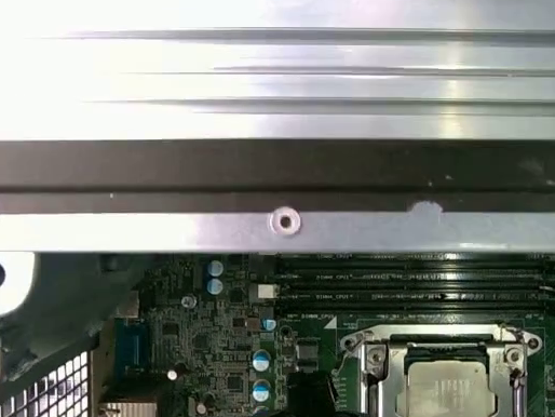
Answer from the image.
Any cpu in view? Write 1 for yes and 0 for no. 1
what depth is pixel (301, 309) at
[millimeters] around 214mm
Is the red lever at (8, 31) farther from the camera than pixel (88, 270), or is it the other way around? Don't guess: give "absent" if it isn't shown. absent
